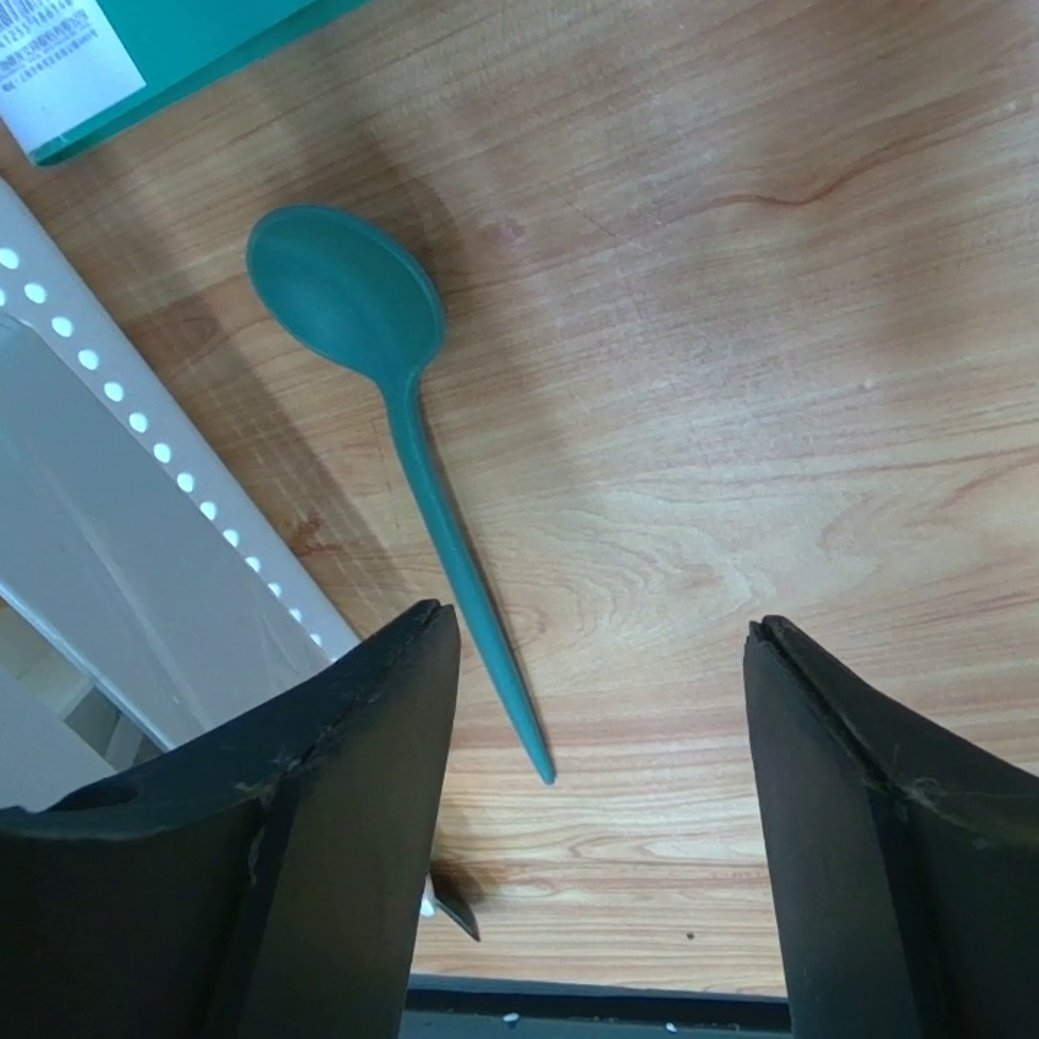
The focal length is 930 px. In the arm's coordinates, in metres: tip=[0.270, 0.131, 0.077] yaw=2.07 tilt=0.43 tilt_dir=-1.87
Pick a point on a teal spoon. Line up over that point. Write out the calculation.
Teal spoon: pixel (407, 433)
Going straight down, the gripper lands at: (694, 435)
Offset right in the image ≈ -0.066 m
Offset up in the image ≈ -0.005 m
Image right, in the arm's axes = (cos(yaw), sin(yaw)) = (cos(2.07), sin(2.07)) = (-0.479, 0.878)
Image up, in the arm's axes = (-sin(yaw), cos(yaw)) = (-0.878, -0.479)
Move = offset right · image right + offset up · image up = -0.066 · (-0.479, 0.878) + (-0.005) · (-0.878, -0.479) = (0.036, -0.056) m
New position = tip + move = (0.270, 0.131) + (0.036, -0.056) = (0.306, 0.075) m
Length of the move = √(0.036² + (-0.056)²) = 0.067 m
Already lined up (within 0.02 m)? 0.067 ≥ 0.02, so no
